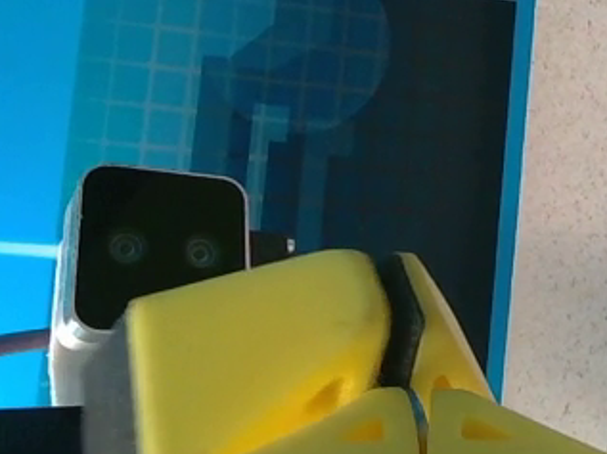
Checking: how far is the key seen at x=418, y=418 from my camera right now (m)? 0.084 m.
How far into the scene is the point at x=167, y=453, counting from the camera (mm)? 99 mm.
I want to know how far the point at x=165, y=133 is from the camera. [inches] 28.2 in.
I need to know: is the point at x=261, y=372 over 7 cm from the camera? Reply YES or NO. YES.
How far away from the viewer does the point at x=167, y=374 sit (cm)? 10.6 cm.
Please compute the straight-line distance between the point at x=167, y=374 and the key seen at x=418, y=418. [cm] 3.7 cm.
